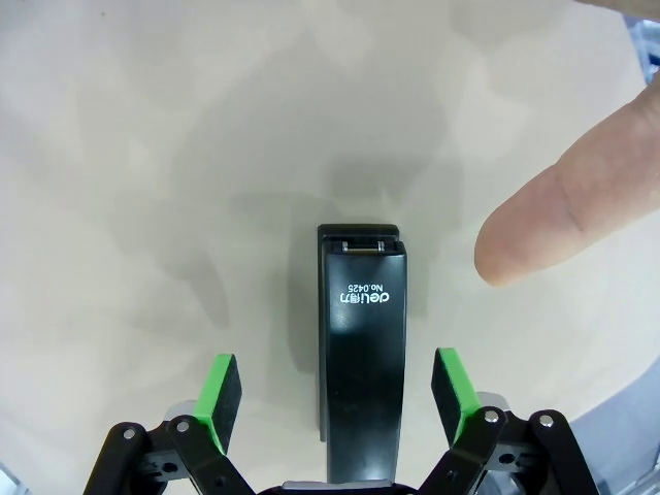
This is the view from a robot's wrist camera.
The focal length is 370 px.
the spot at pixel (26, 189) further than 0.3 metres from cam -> No.
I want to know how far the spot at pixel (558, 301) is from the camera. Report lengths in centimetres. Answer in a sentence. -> In this image, the depth of the spot at pixel (558, 301) is roughly 16.7 centimetres.
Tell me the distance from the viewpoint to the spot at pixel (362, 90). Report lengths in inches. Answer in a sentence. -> Seen from the camera, the spot at pixel (362, 90) lies at a depth of 5.2 inches.
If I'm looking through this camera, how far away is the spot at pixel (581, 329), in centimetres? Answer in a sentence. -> Looking through the camera, the spot at pixel (581, 329) is about 17.4 centimetres away.
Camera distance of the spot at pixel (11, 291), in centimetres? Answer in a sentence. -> The spot at pixel (11, 291) sits 16.2 centimetres from the camera.
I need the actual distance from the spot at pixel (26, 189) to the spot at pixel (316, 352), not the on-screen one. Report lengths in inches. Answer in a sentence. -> A string stretched from the spot at pixel (26, 189) to the spot at pixel (316, 352) would measure 6.6 inches.
